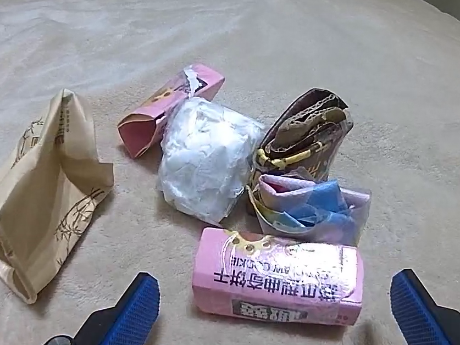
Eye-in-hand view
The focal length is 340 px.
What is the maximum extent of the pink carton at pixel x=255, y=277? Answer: 0.063 metres
